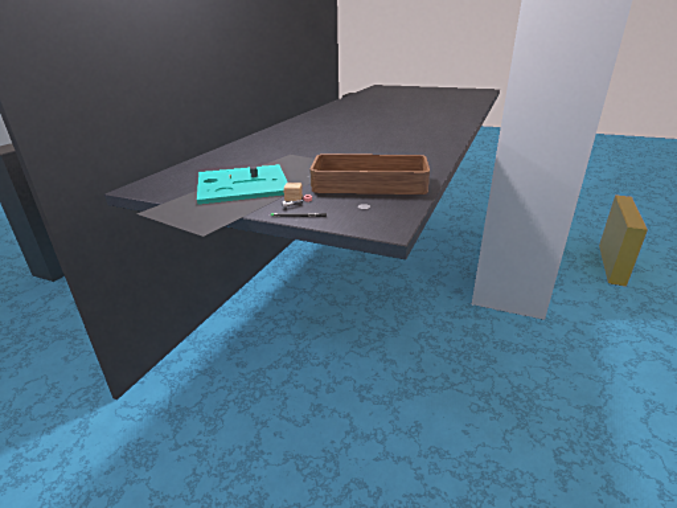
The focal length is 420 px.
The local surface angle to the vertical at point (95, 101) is 0 deg.
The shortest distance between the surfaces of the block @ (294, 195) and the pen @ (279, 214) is 7.4cm.
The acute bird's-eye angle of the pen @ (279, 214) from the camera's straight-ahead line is 86 deg.
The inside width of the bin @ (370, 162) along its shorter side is 12.6cm.
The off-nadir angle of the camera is 61 deg.
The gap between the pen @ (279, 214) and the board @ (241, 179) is 10.8cm.
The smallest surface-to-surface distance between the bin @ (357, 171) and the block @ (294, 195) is 3.4cm.
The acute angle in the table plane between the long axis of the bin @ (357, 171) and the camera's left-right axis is 6 deg.
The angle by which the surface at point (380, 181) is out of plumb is 0 deg.
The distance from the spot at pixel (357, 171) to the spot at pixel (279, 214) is 20.9cm.
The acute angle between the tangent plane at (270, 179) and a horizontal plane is 1 deg.
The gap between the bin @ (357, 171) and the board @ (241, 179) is 4.8cm.
